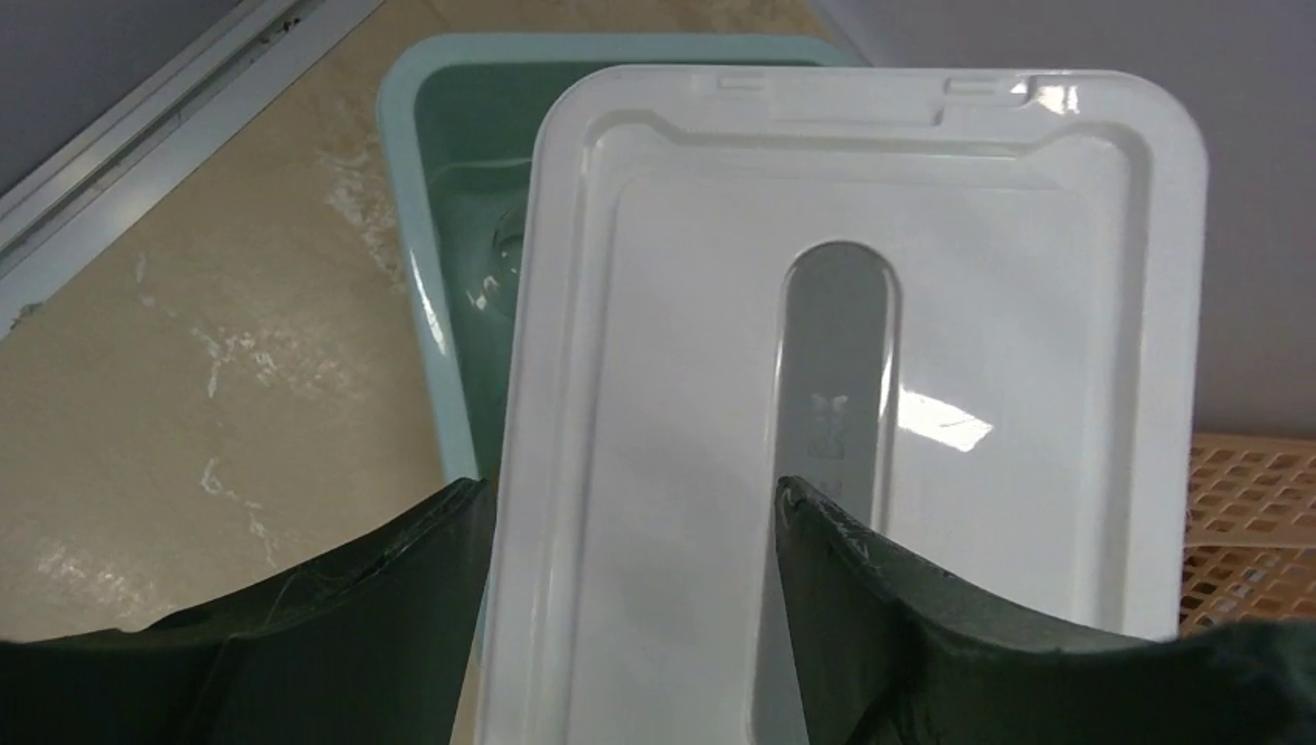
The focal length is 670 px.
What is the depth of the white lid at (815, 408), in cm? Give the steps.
True size ≈ 18.1 cm
Endpoints: (509, 404), (1189, 414)
Size in pixels = √((1189 - 509)² + (414 - 404)²) = 680 px
Distance = focal length · true size / size in pixels = 670 · 18.1 / 680 = 17.8 cm
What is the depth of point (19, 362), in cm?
31.0
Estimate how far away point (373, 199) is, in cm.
36.5
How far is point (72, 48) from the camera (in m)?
0.300
